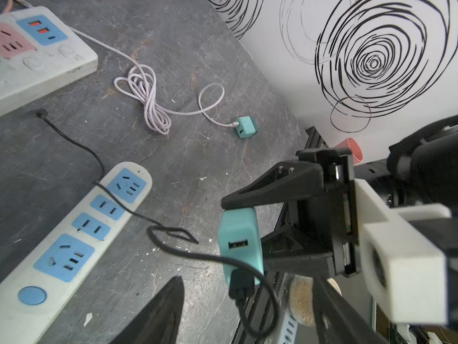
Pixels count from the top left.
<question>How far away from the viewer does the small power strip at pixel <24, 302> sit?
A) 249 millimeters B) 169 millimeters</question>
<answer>B</answer>
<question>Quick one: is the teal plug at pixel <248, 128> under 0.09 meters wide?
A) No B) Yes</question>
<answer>B</answer>
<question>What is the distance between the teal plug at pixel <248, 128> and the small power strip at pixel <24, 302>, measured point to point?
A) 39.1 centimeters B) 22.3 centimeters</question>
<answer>A</answer>
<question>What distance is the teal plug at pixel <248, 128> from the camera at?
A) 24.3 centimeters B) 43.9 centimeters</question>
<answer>B</answer>
